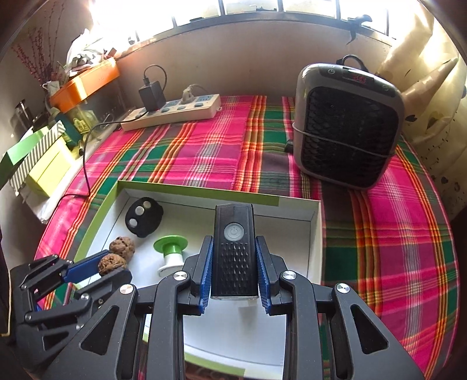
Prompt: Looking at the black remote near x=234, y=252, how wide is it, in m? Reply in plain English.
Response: To grasp the black remote near x=234, y=252, the gripper must open about 0.026 m.

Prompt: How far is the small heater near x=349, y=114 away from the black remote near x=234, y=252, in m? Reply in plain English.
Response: Going straight from the small heater near x=349, y=114 to the black remote near x=234, y=252 covers 0.149 m.

